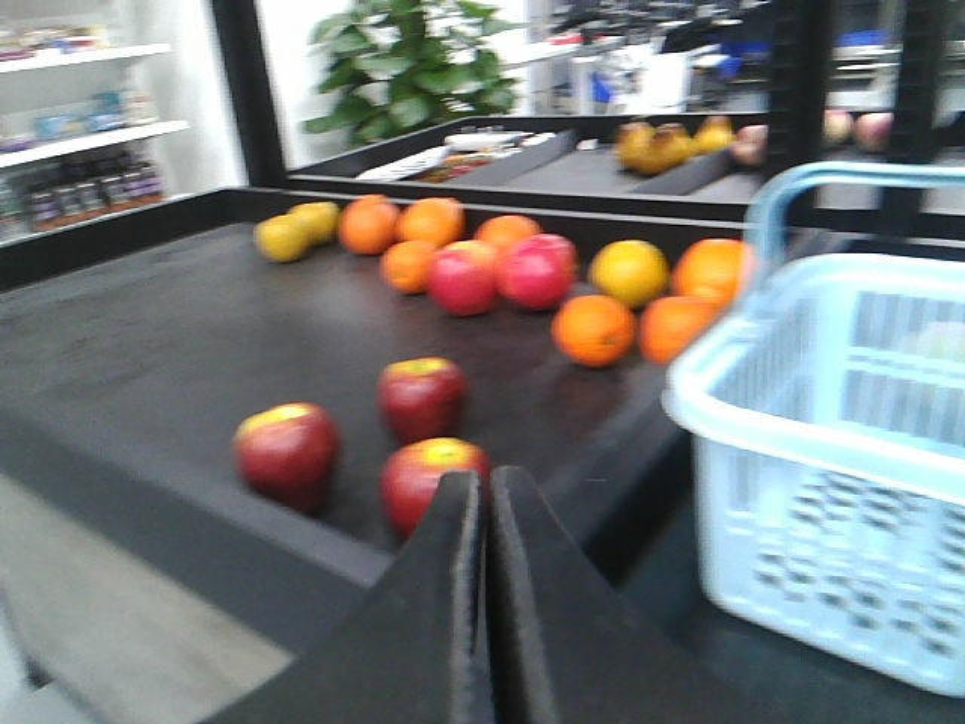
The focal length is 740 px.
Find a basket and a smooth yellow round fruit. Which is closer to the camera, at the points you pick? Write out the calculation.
Basket: pixel (819, 398), depth ≈ 59.4 cm
Smooth yellow round fruit: pixel (628, 270), depth ≈ 86.7 cm
Depths: 59.4 < 86.7
Closer to the camera: basket
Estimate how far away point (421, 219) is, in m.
1.152
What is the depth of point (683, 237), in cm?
99.2
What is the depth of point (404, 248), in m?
1.028
